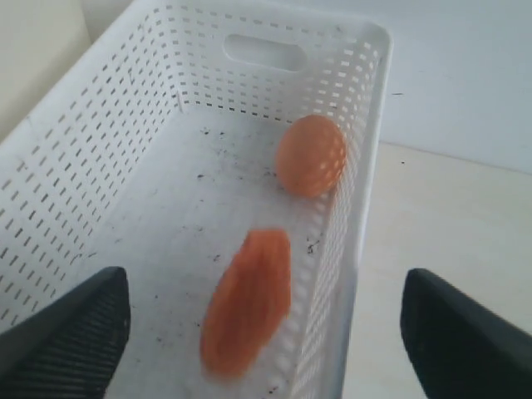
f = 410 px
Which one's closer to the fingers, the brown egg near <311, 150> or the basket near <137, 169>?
the brown egg
